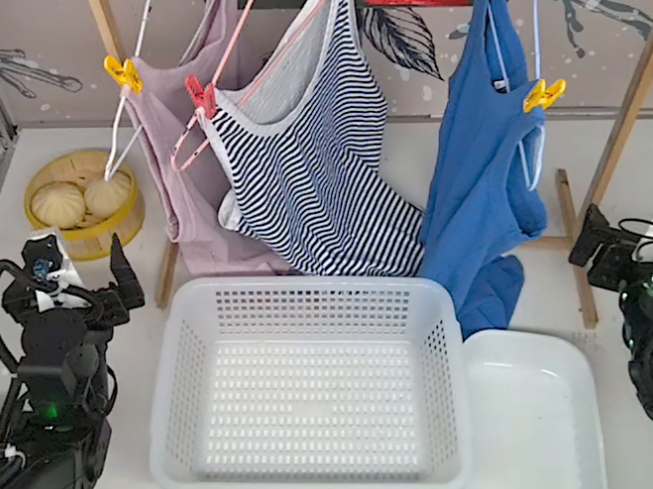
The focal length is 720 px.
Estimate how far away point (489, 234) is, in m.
0.802
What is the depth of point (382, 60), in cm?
121.7
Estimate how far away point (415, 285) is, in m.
0.911
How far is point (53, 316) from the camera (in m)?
0.669
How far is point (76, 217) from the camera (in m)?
1.058
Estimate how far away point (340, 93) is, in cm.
96.3
